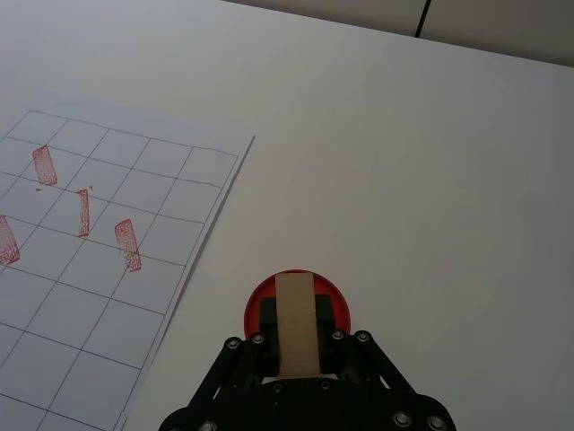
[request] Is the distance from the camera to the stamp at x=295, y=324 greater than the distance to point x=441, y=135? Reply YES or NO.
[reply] NO
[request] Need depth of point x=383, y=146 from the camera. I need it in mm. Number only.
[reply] 294
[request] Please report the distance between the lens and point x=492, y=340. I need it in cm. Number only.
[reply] 22.2
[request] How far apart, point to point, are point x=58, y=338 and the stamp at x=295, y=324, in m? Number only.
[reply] 0.157
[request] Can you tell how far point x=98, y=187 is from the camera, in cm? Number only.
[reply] 27.0
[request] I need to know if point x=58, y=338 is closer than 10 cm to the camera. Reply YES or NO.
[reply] NO
